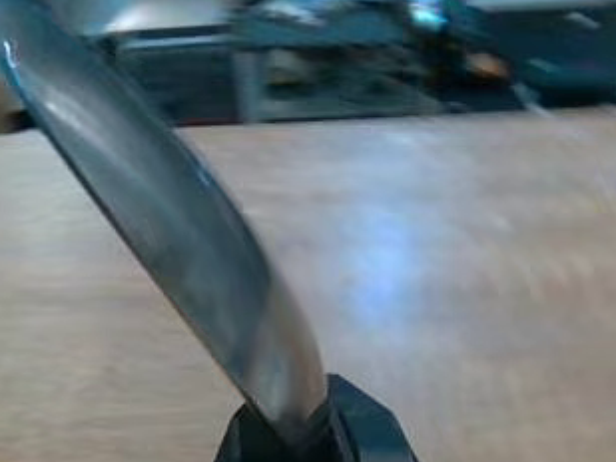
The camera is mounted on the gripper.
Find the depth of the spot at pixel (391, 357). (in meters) ~0.318 m
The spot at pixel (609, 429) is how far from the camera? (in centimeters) ~27.7 cm
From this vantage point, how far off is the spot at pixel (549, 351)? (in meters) ~0.318 m
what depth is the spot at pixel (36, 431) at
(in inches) ~11.1 in
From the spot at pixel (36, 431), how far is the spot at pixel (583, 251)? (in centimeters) ~25.5 cm
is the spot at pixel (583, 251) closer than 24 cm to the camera no
